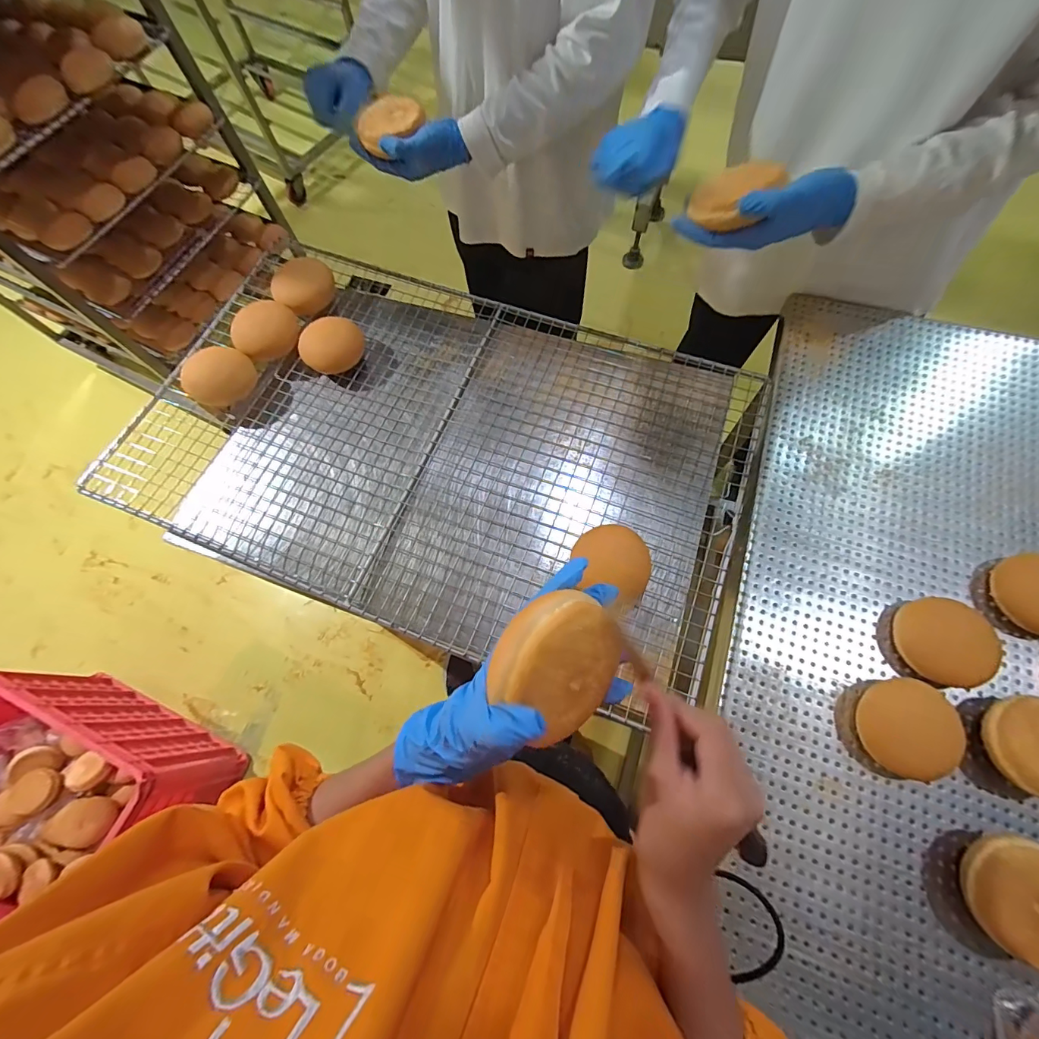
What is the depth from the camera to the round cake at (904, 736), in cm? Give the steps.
Edges: (855, 730), (965, 730)
Physical size across the line of sight ≈ 12.1 cm
Size in the image = 965 − 855 = 110 px
Focal length ≈ 440 px
Depth = focal length × physical size ÷ size in the image = 440 × 12.1 ÷ 110 = 48.4 cm
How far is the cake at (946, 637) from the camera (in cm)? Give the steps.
Edges: (892, 643), (1001, 643)
Physical size across the line of sight ≈ 12.7 cm
Size in the image = 1001 − 892 = 109 px
Depth = focal length × physical size ÷ size in the image = 440 × 12.7 ÷ 109 = 51.3 cm
